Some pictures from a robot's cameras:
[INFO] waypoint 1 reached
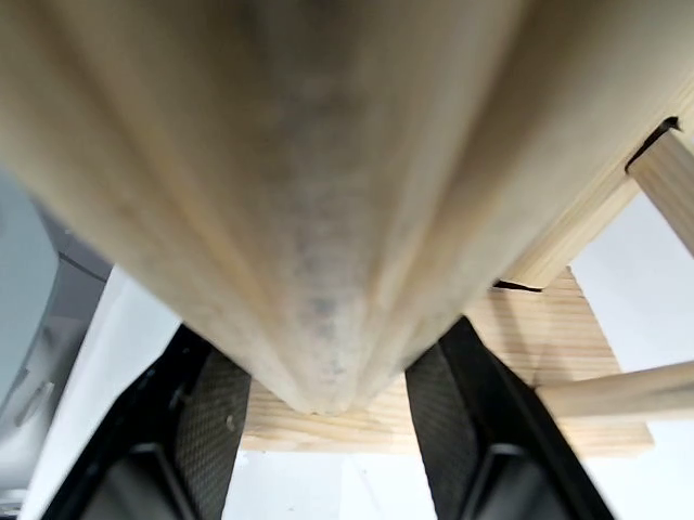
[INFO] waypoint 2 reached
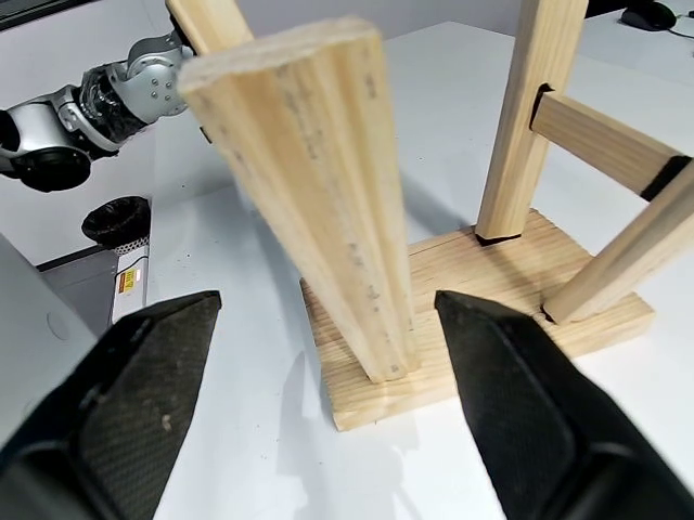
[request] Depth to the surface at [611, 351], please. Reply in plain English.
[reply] The surface at [611, 351] lies at roughly 239 mm from the camera.
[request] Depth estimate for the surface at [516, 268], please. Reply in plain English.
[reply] Looking through the camera, the surface at [516, 268] is about 271 mm away.
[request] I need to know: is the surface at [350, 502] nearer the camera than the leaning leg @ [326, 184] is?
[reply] no
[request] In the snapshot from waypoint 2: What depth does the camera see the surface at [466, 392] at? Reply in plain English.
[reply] The surface at [466, 392] has a depth from the camera of 84 mm.
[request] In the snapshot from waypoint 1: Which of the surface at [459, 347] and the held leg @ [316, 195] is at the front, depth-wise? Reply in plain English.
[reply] Between the surface at [459, 347] and the held leg @ [316, 195], the one that comes first in depth is the held leg @ [316, 195].
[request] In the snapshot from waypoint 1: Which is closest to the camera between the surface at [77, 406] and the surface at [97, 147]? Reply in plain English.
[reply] Between the surface at [77, 406] and the surface at [97, 147], the lens is nearest to the surface at [97, 147].
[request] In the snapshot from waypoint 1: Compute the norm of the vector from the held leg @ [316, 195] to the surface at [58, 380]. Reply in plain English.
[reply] The straight-line distance between the held leg @ [316, 195] and the surface at [58, 380] is 247 mm.
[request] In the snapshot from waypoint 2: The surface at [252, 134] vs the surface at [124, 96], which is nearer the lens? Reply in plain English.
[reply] Between the surface at [252, 134] and the surface at [124, 96], the one more in the foreground is the surface at [252, 134].
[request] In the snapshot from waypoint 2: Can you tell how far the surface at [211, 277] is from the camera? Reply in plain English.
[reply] Along the camera's viewing axis, the surface at [211, 277] is 364 mm out.
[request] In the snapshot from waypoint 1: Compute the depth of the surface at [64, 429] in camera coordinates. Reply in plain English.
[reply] From where the picture was taken, the surface at [64, 429] is about 184 mm away.
